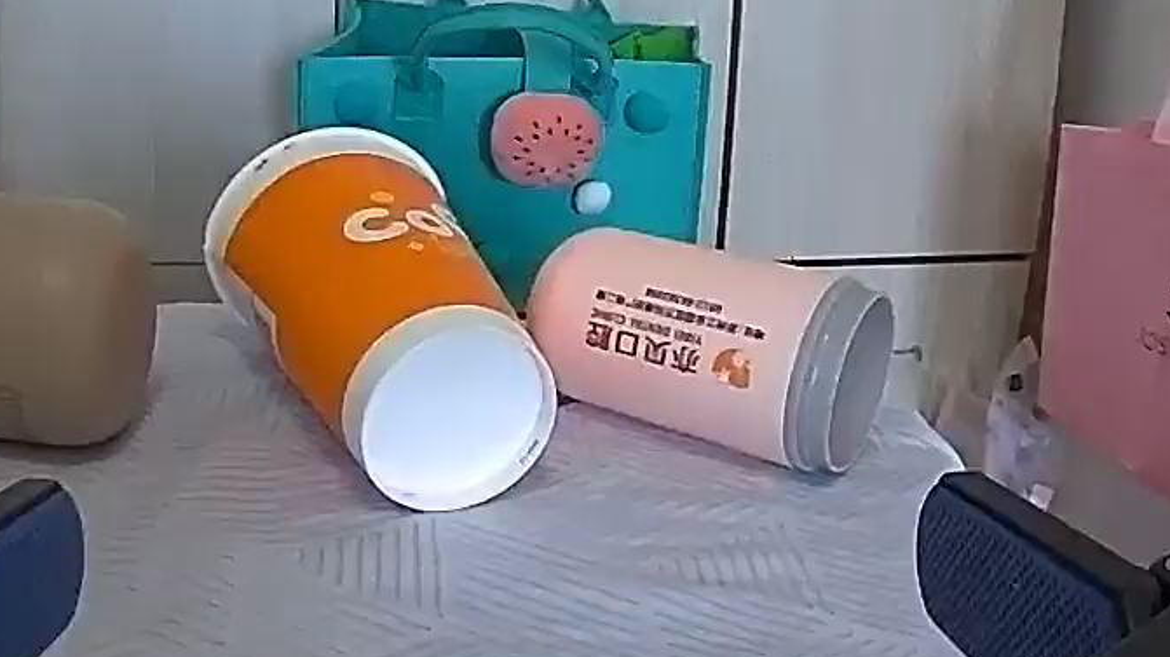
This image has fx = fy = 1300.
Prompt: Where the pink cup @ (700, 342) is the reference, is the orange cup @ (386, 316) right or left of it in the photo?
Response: Left

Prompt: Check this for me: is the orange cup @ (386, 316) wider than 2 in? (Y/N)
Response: Y

